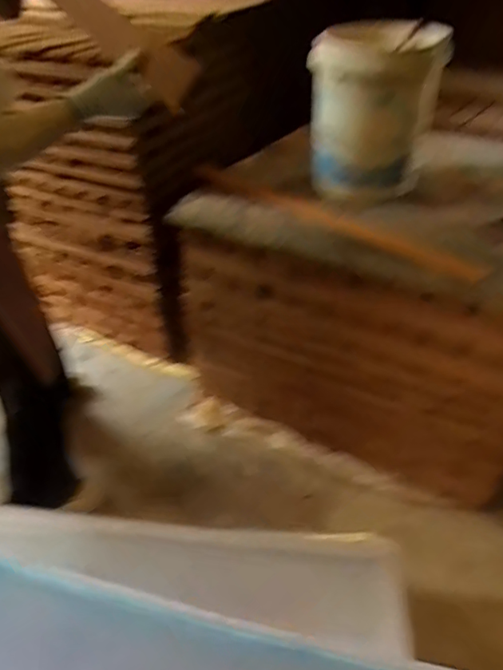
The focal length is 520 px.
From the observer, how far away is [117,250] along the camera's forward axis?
1640mm

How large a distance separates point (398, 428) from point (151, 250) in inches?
35.66

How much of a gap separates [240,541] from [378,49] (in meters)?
1.160

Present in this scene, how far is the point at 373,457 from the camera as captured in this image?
1.468 metres

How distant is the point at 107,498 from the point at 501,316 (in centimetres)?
107.5

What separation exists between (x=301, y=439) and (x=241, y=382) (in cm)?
24.3

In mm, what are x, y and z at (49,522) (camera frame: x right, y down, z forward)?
(-439, 408, 1130)

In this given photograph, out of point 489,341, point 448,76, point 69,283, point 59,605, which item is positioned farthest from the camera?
point 448,76

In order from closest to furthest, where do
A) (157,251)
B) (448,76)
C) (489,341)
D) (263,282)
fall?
1. (489,341)
2. (263,282)
3. (157,251)
4. (448,76)

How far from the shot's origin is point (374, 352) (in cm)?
131.3

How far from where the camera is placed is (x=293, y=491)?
1457mm

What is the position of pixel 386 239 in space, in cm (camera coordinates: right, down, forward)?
(30.2, -21.2, 118.0)

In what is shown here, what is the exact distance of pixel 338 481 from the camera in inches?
57.31

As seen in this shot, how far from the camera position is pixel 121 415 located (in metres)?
1.756

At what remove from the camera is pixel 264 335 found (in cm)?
142.0

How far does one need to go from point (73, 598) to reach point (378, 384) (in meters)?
0.864

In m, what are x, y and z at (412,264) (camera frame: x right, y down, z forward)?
(0.345, -0.151, 1.133)

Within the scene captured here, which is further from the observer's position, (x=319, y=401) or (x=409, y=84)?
(x=319, y=401)

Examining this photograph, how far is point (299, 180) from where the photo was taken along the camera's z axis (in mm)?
1407

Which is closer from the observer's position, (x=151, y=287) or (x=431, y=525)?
(x=431, y=525)

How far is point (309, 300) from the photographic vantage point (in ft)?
4.237

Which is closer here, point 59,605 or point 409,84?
point 59,605

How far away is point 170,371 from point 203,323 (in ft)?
1.257
